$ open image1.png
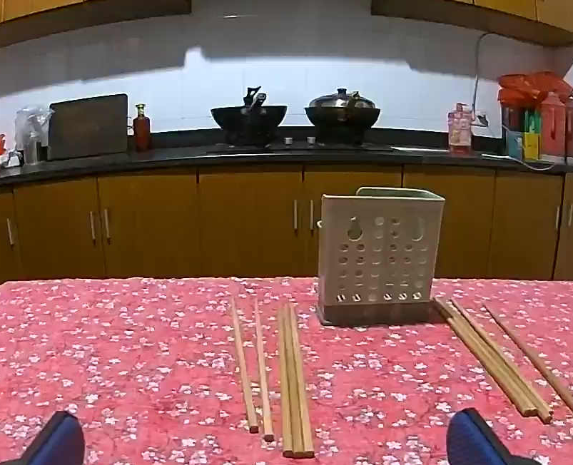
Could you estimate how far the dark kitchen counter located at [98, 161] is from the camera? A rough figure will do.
1.6 m
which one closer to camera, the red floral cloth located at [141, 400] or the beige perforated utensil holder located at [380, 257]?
the red floral cloth
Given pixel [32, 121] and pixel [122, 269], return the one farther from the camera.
pixel [32, 121]
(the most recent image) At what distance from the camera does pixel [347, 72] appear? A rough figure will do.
2.1 m
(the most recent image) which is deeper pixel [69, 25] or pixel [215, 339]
pixel [69, 25]
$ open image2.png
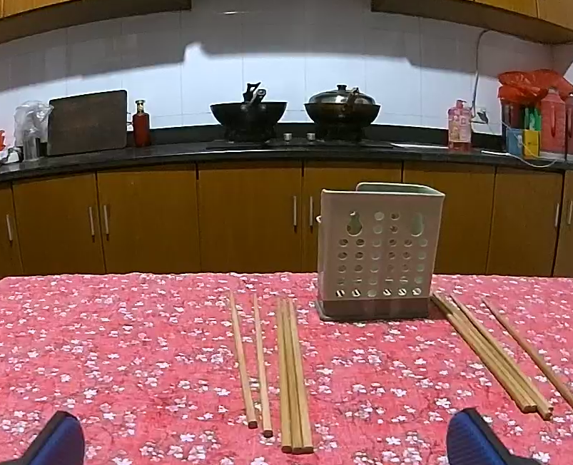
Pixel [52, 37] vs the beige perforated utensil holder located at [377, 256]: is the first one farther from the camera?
yes
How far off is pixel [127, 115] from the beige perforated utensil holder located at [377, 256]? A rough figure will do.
1.9 m
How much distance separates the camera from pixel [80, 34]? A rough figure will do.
1.9 m
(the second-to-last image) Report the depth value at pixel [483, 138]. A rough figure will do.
2.2 m
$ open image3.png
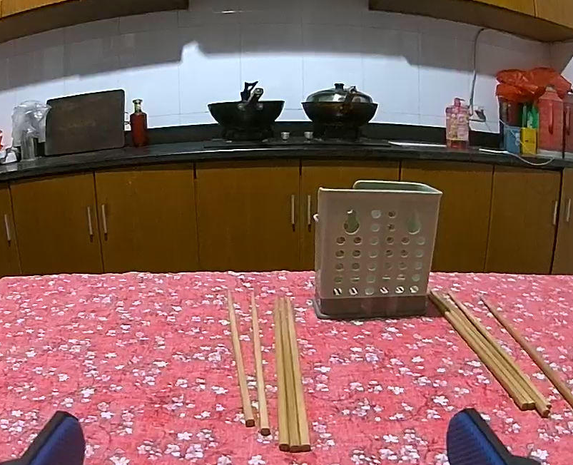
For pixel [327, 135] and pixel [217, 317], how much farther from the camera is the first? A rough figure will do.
1.3 m
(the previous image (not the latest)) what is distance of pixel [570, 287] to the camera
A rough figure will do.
0.6 m
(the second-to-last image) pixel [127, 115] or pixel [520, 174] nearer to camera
pixel [520, 174]
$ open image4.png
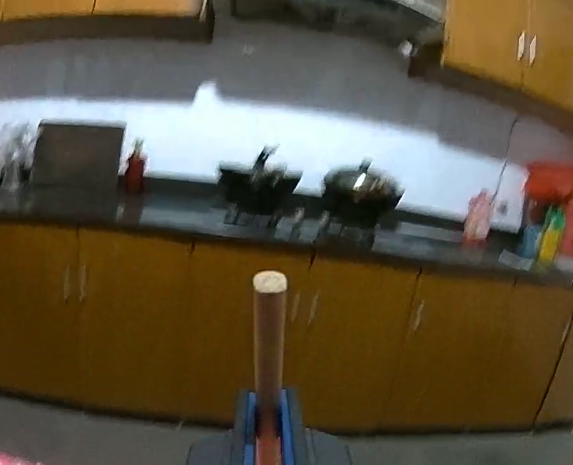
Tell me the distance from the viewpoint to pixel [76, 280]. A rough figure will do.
1.3 m
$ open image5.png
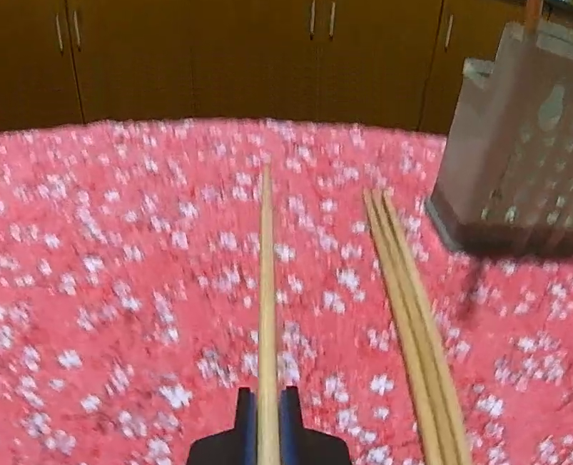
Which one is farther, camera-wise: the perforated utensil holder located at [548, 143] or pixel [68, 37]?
pixel [68, 37]
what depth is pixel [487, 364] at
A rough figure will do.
0.2 m
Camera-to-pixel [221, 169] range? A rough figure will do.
0.3 m
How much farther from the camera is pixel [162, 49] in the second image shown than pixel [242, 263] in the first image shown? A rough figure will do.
0.3 m
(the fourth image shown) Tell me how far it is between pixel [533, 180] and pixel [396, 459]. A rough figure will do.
1.5 m
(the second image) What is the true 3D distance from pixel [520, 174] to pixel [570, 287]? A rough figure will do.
1.2 m
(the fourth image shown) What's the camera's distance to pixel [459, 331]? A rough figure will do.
1.5 m
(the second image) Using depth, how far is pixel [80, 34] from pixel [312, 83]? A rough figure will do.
1.2 m
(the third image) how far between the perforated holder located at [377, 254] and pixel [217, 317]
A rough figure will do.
0.2 m
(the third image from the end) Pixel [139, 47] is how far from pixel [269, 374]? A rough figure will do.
2.0 m
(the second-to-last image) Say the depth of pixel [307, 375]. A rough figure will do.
1.5 m
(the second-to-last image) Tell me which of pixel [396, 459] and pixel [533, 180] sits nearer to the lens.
pixel [396, 459]
